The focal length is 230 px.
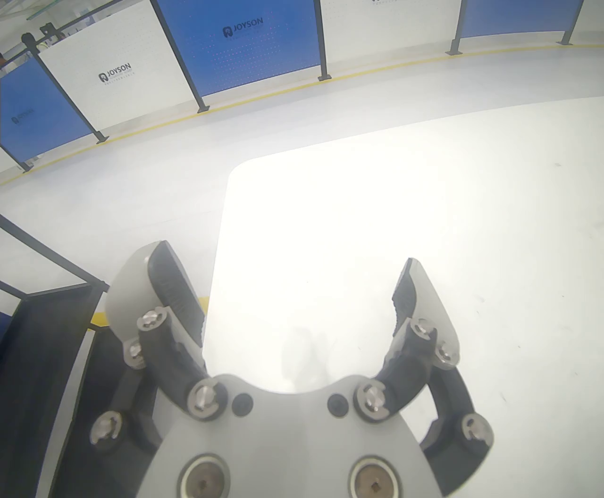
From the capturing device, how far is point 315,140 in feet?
6.012

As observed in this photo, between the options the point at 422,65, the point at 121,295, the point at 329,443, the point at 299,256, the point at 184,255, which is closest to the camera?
the point at 329,443

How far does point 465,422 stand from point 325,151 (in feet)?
1.438

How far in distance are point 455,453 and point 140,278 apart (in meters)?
0.120

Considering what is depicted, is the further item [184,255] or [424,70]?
[424,70]

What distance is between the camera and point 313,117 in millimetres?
2050

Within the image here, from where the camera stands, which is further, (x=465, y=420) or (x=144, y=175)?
(x=144, y=175)

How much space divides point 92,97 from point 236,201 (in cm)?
349.6

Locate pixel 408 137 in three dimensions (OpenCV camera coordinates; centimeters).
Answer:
(20.9, -20.2, 40.2)

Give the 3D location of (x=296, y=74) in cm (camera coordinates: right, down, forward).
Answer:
(3.5, -196.8, 248.2)

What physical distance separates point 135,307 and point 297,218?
0.908 ft

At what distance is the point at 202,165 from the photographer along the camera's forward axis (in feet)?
6.525

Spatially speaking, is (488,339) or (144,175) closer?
(488,339)

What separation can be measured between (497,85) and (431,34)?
1003 mm

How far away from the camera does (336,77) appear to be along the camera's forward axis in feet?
8.176

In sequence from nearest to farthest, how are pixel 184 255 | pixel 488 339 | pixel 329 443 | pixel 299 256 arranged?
pixel 329 443
pixel 488 339
pixel 299 256
pixel 184 255

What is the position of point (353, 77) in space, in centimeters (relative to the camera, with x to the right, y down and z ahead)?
(65.6, -186.3, 238.7)

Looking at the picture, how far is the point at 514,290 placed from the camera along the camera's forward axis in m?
0.223

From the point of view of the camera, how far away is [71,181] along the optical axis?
7.993ft

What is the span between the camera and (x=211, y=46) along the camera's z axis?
220.7 cm

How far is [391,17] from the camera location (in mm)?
2077

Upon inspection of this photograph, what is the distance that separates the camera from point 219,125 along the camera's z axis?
2382 mm

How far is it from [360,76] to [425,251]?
9.377 feet
